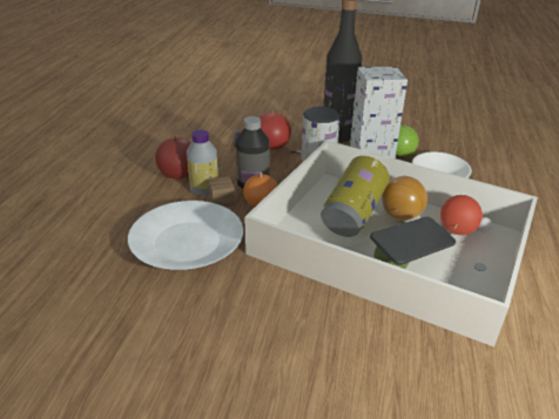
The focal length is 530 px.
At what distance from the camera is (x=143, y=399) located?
63.8cm

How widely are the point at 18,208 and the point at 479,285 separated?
801 mm

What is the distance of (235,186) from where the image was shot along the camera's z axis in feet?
3.39

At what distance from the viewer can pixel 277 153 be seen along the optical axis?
1145 millimetres

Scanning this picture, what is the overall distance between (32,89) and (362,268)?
1.07 m

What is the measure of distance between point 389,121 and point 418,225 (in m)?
0.27

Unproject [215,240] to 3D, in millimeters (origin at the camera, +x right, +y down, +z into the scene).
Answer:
(-107, 51, 887)

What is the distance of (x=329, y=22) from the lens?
1.98 m

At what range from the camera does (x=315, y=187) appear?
1029 mm

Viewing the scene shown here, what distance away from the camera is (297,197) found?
3.200 feet

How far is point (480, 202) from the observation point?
93.0cm

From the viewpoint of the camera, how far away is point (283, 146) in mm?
1140

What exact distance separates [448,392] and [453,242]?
0.846ft

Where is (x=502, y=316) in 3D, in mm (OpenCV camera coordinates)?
(292, 140, 675)

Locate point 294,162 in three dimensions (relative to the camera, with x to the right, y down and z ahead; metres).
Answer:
(0.032, -0.099, 1.113)

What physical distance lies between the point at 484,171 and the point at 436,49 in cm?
81.0

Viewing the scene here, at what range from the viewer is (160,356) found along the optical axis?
0.69 meters

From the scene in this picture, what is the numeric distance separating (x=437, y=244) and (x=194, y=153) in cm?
45.5
